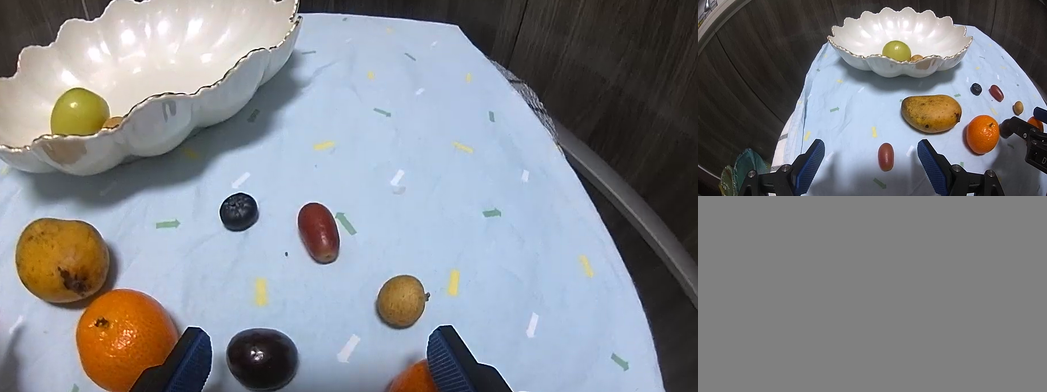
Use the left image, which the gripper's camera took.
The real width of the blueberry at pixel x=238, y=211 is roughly 2.1 centimeters.
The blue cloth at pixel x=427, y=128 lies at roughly 24.3 centimeters from the camera.
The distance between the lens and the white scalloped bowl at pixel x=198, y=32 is 30.6 centimeters.
